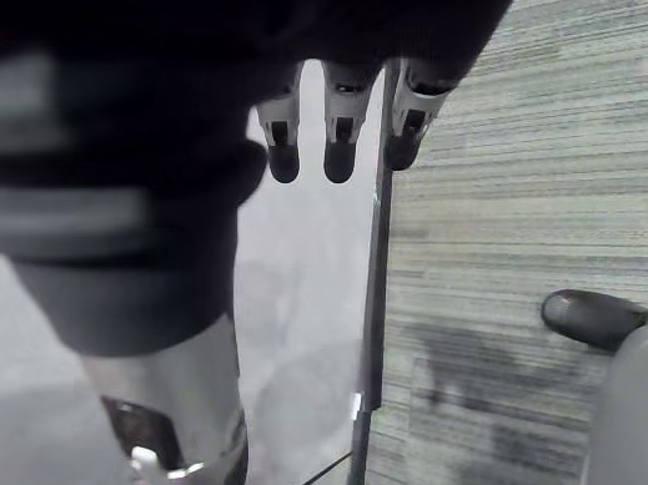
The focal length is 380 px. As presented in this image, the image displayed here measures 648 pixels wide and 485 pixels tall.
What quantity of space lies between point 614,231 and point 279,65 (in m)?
0.672

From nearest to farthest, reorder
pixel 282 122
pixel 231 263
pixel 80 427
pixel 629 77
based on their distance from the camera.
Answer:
pixel 231 263 → pixel 282 122 → pixel 80 427 → pixel 629 77

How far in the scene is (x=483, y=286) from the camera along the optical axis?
2.100 feet

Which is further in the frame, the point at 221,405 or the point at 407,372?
the point at 407,372

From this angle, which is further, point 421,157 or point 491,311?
point 421,157

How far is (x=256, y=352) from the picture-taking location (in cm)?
38.5

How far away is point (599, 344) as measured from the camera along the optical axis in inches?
20.98

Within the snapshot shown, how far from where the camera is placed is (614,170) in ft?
1.920

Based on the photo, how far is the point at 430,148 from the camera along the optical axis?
730 mm

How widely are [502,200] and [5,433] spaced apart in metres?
0.683

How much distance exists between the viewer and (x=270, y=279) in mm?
408

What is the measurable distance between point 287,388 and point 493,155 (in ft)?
1.709

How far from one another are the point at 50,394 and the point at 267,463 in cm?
25.5

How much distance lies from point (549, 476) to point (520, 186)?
44.4cm

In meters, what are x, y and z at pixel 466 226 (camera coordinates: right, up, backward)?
(0.245, 0.027, -0.671)

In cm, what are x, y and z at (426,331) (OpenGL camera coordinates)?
(18.0, -15.8, -66.9)

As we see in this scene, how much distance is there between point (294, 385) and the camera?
0.443m

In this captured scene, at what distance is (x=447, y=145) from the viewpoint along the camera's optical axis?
0.715 metres

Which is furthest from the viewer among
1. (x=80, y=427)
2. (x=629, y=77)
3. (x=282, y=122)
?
(x=629, y=77)

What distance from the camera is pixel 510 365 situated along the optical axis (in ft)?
1.963

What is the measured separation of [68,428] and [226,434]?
0.209 m

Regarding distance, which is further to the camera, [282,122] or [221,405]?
[282,122]

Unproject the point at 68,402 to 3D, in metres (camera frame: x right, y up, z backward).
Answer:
(-0.161, -0.100, -0.222)
